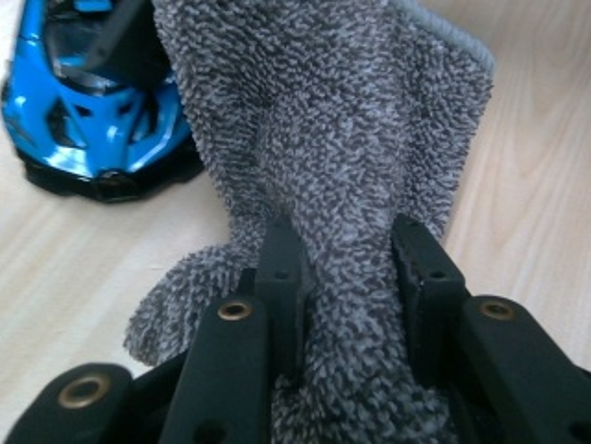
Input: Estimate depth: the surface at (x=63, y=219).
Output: 14.8 centimetres
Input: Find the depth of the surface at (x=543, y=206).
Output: 17.1 centimetres
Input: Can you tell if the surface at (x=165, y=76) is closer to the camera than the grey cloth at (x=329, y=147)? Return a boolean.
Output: False
